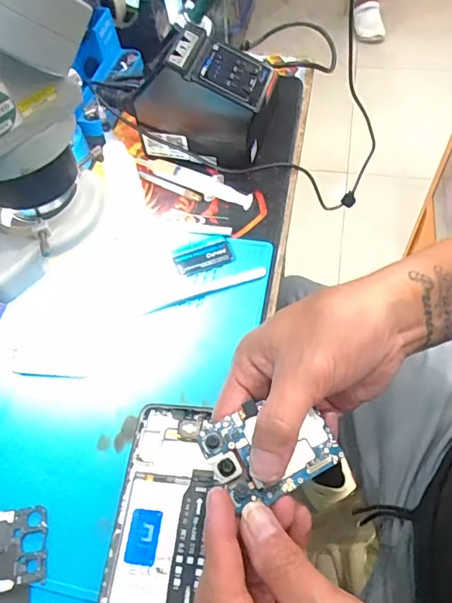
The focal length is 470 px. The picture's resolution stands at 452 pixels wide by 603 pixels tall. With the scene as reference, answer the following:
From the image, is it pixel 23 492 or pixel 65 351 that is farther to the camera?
pixel 65 351

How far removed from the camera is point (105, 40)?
570mm

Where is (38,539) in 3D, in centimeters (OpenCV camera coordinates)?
(-13.0, 16.4, 32.2)

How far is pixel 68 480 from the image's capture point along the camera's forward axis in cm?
34.5

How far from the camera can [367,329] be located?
23.3cm

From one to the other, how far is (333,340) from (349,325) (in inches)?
0.45

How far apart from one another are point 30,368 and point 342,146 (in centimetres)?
131.5

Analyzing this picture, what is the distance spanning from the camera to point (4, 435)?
0.365 m

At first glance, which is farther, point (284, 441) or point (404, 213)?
point (404, 213)

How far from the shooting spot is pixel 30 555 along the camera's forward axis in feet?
1.037

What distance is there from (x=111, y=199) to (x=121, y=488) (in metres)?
0.277

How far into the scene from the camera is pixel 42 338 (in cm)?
40.9

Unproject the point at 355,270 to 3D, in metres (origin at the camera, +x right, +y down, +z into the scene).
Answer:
(0.437, -0.105, 1.578)

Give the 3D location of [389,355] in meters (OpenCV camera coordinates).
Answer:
(0.087, 0.029, 0.249)

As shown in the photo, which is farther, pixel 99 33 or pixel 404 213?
pixel 404 213

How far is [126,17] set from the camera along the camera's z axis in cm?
60.7

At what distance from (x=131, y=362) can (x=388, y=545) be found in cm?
32.1

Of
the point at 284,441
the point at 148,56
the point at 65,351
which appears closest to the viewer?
the point at 284,441

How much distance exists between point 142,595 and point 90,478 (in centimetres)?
8.9

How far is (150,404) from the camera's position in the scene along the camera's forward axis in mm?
363

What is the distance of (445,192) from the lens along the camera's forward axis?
0.935m

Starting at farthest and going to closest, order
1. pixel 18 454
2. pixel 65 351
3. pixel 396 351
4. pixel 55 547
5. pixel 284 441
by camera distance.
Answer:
pixel 65 351, pixel 18 454, pixel 55 547, pixel 396 351, pixel 284 441

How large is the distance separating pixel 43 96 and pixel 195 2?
164.7cm
